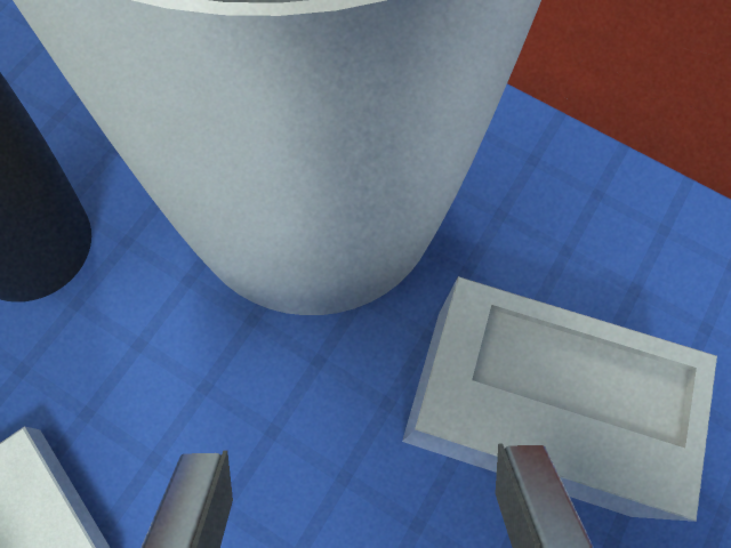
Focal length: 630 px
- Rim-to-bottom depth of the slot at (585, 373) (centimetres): 0.5
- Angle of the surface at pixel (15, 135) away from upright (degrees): 3
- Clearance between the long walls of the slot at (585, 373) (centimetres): 3.0
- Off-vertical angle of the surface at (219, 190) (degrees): 1
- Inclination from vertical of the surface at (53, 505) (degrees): 90
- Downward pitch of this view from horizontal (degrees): 70
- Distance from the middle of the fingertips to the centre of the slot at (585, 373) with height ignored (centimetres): 8.9
